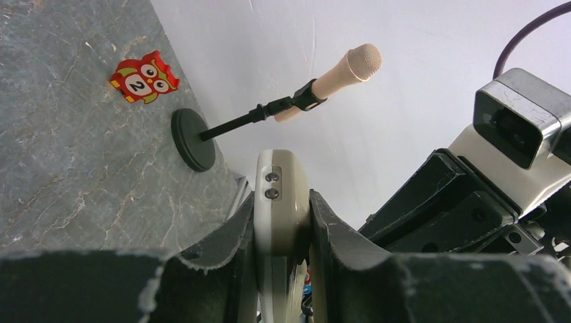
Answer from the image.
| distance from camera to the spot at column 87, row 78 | 12.5 in |
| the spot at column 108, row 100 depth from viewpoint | 13.3 in |
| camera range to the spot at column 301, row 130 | 26.7 in |
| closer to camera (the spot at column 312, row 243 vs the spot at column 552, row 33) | the spot at column 312, row 243 |
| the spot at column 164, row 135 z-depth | 17.0 in |
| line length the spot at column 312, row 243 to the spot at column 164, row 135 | 15.0 in |
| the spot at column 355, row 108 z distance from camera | 25.7 in |
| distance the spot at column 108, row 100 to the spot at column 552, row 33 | 31.5 in |
